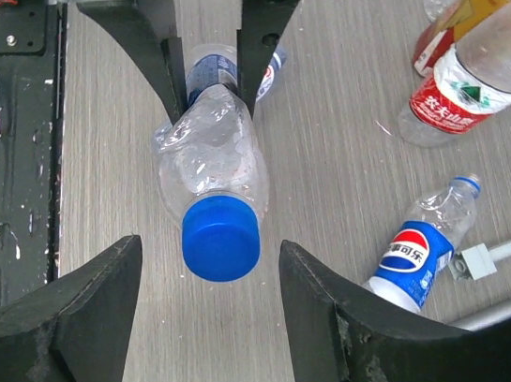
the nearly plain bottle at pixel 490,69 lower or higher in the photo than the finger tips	higher
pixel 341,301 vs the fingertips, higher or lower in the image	lower
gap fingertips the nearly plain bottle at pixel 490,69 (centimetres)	33.6
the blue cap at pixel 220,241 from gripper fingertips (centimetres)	0.6
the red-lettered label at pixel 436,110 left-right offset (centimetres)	right: 22.9
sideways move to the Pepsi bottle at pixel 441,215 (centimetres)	right: 23.8
